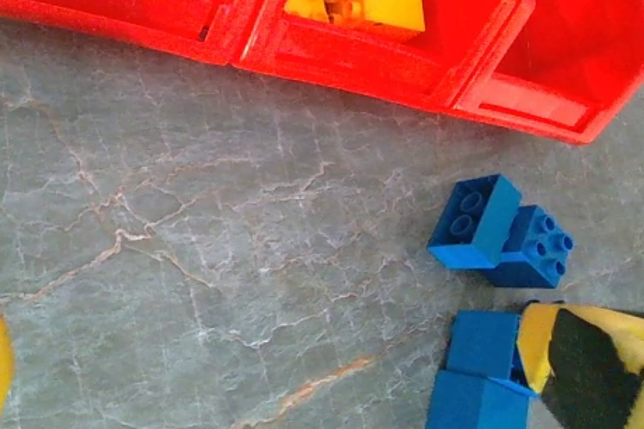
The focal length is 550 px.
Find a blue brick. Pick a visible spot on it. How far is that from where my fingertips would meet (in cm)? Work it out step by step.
Where the fingertips would meet: at (276, 337), depth ≈ 9.4 cm
Blue brick: at (470, 233), depth ≈ 28.3 cm
Ahead = object depth − fingertip depth = 28.3 − 9.4 = 18.9 cm
Right of the fingertips ≈ 10.2 cm
Down from the fingertips ≈ 1.7 cm
Straight-line distance = √(ahead² + right² + down²) = √(18.9² + 10.2² + 1.7²) = 21.5 cm
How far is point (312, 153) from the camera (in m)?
0.277
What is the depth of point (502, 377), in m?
0.254
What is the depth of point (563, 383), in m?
0.091
